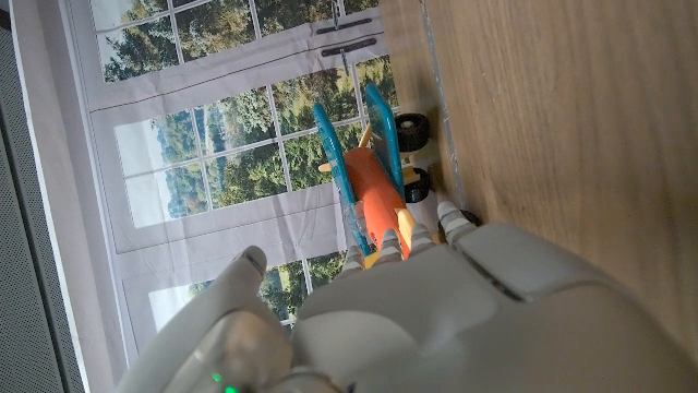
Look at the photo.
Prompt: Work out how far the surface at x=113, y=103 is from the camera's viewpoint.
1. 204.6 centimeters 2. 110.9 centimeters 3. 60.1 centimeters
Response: 3

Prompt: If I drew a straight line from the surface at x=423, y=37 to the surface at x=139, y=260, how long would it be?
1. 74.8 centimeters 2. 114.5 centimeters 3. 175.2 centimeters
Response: 1

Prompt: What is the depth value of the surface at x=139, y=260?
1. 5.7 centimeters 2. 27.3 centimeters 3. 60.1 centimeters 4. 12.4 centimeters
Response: 3

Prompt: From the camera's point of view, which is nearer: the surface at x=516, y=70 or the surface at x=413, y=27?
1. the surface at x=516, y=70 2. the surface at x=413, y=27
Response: 1

